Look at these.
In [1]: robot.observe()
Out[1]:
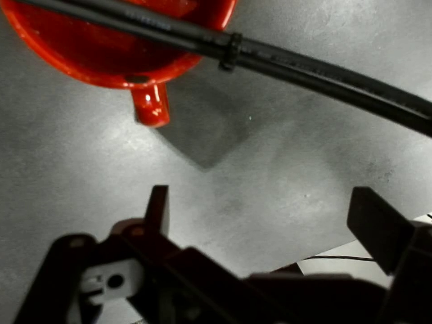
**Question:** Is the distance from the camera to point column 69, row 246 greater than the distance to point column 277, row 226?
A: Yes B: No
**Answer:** B

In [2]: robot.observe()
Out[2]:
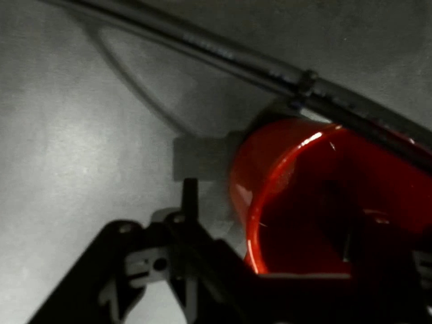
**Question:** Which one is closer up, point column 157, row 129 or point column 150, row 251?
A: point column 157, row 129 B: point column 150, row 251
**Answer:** B

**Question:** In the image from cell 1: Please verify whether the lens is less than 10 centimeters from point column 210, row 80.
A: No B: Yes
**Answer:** A

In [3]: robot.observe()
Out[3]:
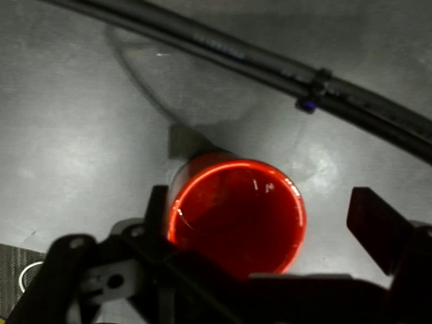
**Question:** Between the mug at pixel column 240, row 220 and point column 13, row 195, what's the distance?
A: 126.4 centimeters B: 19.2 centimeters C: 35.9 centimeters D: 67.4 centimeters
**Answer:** B

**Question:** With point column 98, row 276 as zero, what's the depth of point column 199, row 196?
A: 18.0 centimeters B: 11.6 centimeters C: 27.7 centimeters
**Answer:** A

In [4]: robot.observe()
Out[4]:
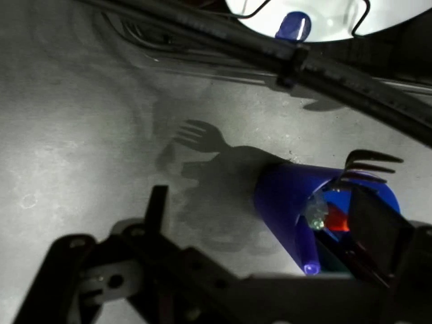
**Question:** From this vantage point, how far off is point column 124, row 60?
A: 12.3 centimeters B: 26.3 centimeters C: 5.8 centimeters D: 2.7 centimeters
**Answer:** B

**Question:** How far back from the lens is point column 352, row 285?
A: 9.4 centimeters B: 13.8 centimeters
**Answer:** A

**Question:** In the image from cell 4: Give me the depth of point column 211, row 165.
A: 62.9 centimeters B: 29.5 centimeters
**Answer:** B

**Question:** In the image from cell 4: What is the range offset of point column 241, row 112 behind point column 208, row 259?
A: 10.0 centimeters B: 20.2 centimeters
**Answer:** B

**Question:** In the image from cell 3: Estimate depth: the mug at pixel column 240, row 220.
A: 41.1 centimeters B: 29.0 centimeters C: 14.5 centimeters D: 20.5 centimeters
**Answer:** B

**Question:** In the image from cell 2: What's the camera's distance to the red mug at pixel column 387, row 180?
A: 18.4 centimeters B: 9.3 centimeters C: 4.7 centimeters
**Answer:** A

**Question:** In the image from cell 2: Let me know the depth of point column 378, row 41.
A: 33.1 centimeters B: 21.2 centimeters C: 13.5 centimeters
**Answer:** B

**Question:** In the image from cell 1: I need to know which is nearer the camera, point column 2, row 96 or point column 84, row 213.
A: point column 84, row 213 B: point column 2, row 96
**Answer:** B

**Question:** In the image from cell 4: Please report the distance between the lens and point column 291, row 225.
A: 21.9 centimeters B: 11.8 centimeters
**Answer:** A

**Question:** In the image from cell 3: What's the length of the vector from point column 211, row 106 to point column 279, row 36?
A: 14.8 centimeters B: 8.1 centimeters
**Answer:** B

